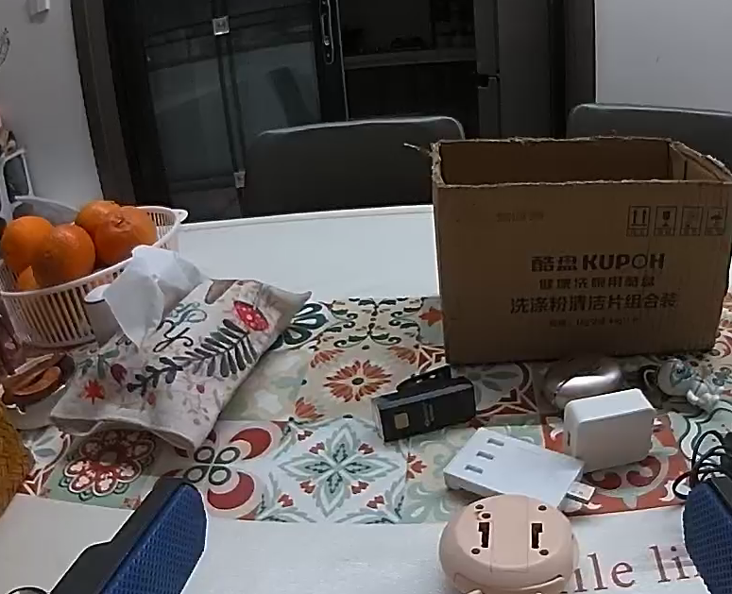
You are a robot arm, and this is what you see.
The extra depth of the floral tissue pouch at (168, 356) over the flat white power strip at (513, 476) is 0.087 meters.
The open cardboard box at (584, 262) is more remote from the camera than the pink crab-like toy at (508, 550) by 0.144 meters.
The 3D distance between the flat white power strip at (513, 476) and the black battery pack at (428, 413) comes to 0.084 meters.
Of the white cube charger at (609, 429) and the black battery pack at (428, 413), the one sitting further away is the black battery pack.
From the viewpoint of this photo, the surface at (259, 32) is 1.619 meters away.
